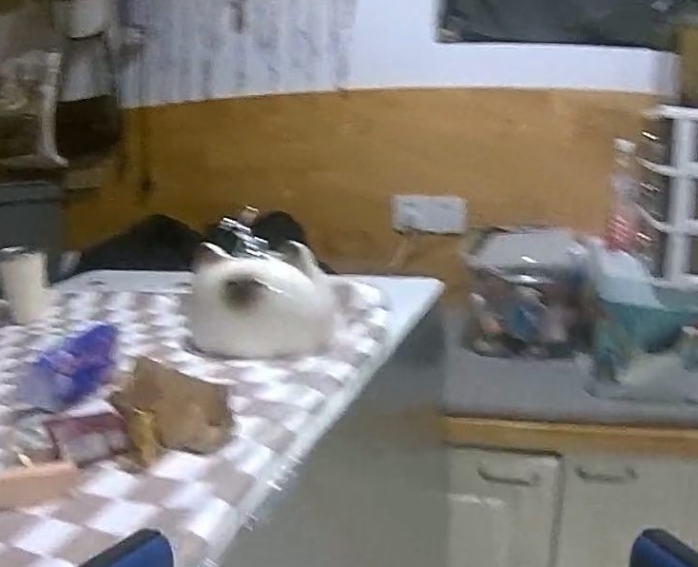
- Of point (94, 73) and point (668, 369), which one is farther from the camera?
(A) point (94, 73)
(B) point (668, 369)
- (A) point (94, 73)
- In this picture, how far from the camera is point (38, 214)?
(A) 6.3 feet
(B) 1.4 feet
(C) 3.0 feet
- (A) 6.3 feet
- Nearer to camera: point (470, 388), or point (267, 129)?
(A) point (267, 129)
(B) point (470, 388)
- (B) point (470, 388)
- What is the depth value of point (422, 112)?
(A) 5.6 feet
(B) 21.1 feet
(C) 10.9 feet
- (A) 5.6 feet
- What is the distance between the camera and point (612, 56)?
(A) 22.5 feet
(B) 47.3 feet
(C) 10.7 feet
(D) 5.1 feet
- (D) 5.1 feet
